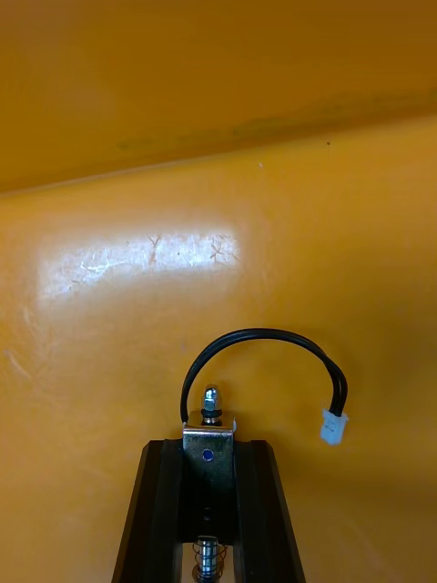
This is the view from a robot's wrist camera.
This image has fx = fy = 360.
(1) What is the depth value of the spot at pixel (401, 286)? Give it in cm. A rough figure will do.
Solution: It's roughly 10 cm from the lens.
(2) Can you tell how far the spot at pixel (358, 461) is from the camera? Give it in cm. A rough figure will do.
Solution: The camera is 10 cm from the spot at pixel (358, 461).
(3) Compute the depth of the spot at pixel (390, 241) in camera coordinates. Give it in cm. A rough figure will do.
Solution: 10 cm from the camera.
(4) What's the camera depth reading for the spot at pixel (289, 348)? Give it in cm. A rough figure will do.
Solution: It's about 11 cm away.
(5) Depth of the spot at pixel (183, 156) from the viewer? Give it in cm. A rough figure will do.
Solution: Maybe 11 cm.
(6) What is the true 3D distance from the spot at pixel (289, 348) to the spot at pixel (393, 237)? Give it in cm. A rough figure will do.
Solution: Best guess: 4 cm.
(7) How much distance lies between the spot at pixel (358, 461) and the spot at pixel (183, 156), point to point? Give it in cm. A rough figure will do.
Solution: About 10 cm.
(8) Find the real distance, not the image one, between the spot at pixel (390, 241) and the spot at pixel (20, 225). Give it in cm. A rough figure will do.
Solution: Roughly 12 cm in a straight line.
